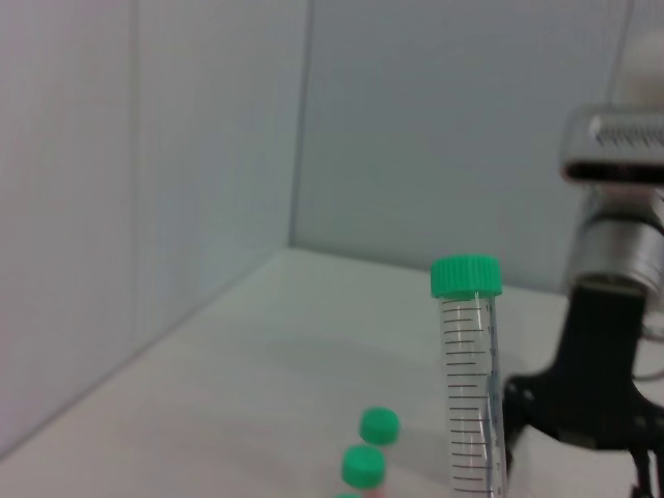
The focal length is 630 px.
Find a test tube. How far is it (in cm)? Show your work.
Location: (363, 467)
Edge pixels: (341, 471), (385, 471)
Span in pixels = 385 - 341 = 44 px
Real span ~ 2.0 cm
Depth = focal length * real span / span in pixels = 630 * 2.0 / 44 = 28.6 cm
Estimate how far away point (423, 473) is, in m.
0.472
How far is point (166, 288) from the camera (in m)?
0.607
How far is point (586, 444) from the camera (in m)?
0.358
